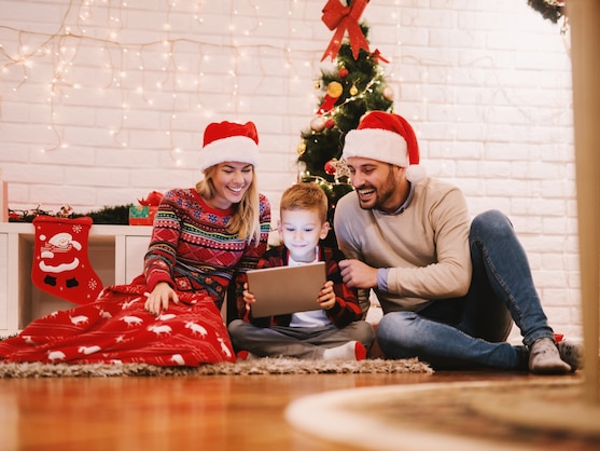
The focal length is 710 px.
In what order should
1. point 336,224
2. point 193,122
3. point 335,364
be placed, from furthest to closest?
1. point 193,122
2. point 336,224
3. point 335,364

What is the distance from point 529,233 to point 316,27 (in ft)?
4.55

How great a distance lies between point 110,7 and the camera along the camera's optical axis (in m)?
3.13

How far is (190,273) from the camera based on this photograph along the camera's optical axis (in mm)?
2113

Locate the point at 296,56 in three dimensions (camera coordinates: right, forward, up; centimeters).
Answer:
(-1, 324, 77)

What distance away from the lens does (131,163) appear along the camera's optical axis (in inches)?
122

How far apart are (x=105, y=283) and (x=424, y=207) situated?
1600mm

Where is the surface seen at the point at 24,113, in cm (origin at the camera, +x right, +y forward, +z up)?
(-118, 304, 48)

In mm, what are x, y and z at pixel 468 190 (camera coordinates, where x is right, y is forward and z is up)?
(785, 3311, 164)

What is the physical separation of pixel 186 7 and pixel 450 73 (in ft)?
4.12

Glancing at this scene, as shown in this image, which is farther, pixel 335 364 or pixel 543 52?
pixel 543 52

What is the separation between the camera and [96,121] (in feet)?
10.2

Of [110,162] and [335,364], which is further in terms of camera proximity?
[110,162]

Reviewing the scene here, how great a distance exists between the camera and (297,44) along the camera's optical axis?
10.7 ft

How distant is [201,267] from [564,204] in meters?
2.00

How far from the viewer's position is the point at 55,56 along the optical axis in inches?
121

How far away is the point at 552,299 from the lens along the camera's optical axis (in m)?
3.30

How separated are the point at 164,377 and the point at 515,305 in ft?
2.98

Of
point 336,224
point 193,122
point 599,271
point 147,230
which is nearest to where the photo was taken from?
point 599,271

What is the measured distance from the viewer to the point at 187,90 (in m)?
3.17

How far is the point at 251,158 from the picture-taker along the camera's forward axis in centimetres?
222

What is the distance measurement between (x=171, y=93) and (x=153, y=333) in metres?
1.65

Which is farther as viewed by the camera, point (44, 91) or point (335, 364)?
point (44, 91)
